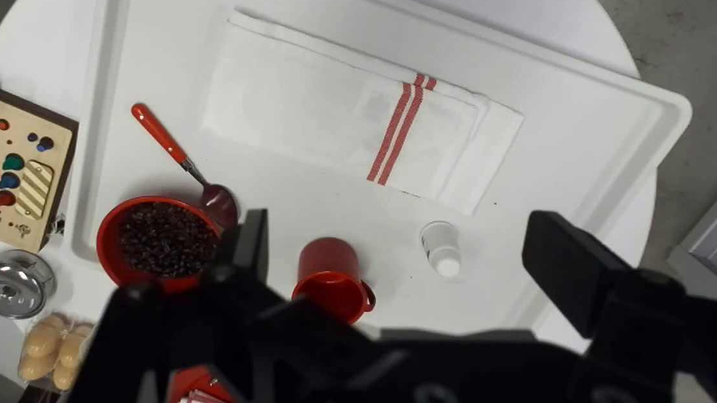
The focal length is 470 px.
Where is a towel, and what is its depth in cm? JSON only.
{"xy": [320, 104], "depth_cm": 55.3}
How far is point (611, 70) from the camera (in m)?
0.518
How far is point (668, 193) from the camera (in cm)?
138.1
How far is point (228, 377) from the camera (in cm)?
11.1
